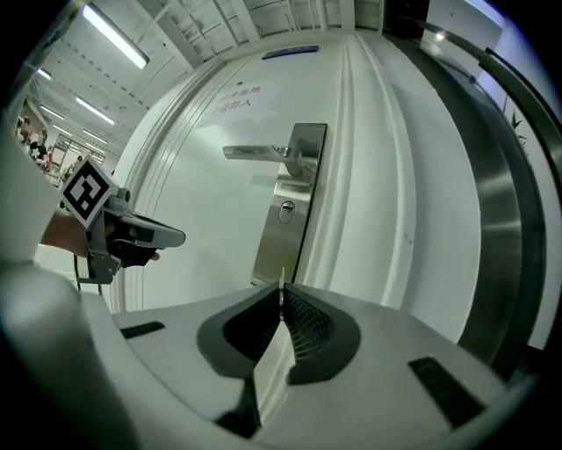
how far away is point (342, 250) from the camera in this shot
159 mm
dist point (276, 188) to point (251, 266)?
145 mm
depth from camera for point (276, 188)
231 mm
